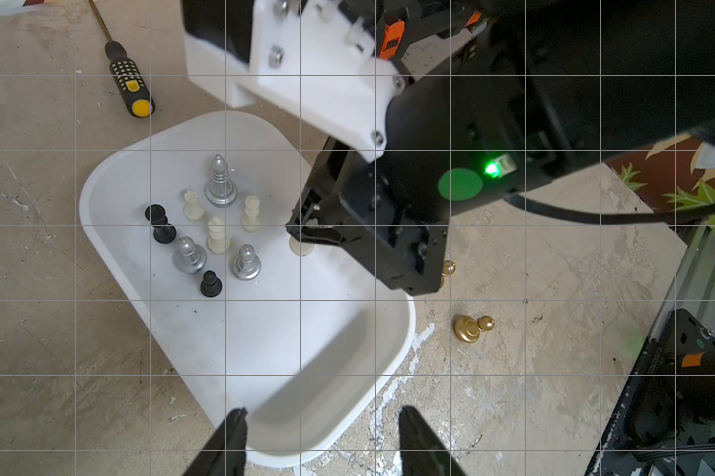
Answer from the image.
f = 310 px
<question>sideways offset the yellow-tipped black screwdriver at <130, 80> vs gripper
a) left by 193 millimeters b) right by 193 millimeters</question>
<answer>a</answer>
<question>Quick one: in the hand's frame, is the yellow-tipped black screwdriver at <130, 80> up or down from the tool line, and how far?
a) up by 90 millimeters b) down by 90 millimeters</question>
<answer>a</answer>
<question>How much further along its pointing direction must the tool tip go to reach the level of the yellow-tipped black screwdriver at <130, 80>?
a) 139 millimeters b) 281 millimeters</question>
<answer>b</answer>
